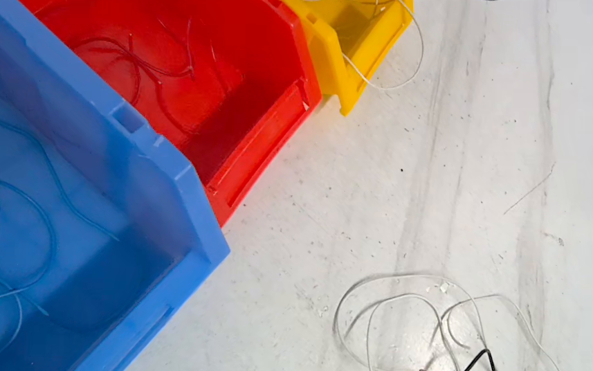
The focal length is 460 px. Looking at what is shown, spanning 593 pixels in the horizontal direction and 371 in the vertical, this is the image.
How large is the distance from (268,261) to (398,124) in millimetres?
157

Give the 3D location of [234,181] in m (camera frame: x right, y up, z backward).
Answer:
(-0.034, 0.002, -0.292)

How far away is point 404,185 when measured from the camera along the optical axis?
37.4 cm

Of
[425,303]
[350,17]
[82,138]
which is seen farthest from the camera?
[350,17]

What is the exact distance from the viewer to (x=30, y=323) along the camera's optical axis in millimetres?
275

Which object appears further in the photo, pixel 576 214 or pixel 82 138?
pixel 576 214

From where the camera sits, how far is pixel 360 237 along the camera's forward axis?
0.349 m

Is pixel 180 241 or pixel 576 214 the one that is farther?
pixel 576 214

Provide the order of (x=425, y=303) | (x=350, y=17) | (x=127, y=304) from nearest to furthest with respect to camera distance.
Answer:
(x=127, y=304) < (x=425, y=303) < (x=350, y=17)

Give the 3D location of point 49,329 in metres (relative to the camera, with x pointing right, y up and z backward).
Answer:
(-0.126, -0.071, -0.276)

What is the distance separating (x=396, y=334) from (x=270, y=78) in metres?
0.196

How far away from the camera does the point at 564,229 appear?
1.377 feet

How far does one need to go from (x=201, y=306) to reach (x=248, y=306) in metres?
0.028

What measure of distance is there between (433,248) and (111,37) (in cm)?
27.1

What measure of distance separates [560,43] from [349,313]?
395mm

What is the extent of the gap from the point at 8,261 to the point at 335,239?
7.51 inches

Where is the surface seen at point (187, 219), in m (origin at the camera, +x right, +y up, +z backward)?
(-0.048, -0.015, -0.232)

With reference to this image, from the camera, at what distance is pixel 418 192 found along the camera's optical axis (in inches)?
14.85

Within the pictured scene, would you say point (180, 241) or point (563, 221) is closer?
point (180, 241)

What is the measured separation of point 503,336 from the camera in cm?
36.7

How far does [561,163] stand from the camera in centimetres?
44.3

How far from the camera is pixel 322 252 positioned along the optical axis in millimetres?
337

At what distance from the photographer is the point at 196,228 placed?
23.4cm
